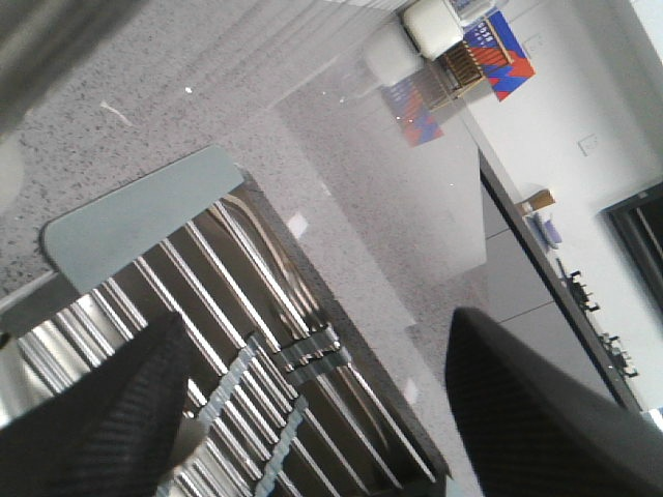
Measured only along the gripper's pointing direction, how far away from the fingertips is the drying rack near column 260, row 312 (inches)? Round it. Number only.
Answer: 10
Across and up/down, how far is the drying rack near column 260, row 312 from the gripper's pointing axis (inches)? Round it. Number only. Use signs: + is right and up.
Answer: -2, -6
